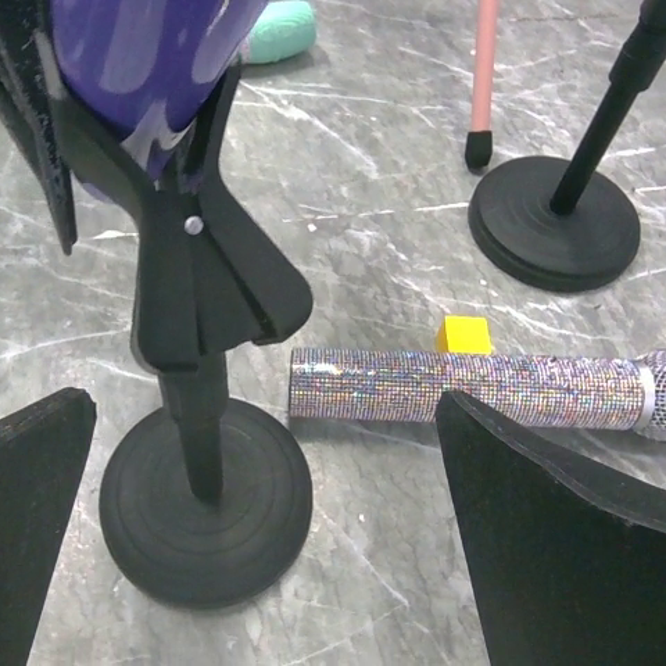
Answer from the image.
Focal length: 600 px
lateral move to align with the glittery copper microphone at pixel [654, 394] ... Right by 19.8cm.
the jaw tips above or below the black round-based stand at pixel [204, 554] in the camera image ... Above.
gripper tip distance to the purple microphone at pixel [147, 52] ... 8.4cm.
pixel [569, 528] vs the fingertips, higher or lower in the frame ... Lower.
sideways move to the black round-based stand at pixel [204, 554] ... Left by 3.4cm.
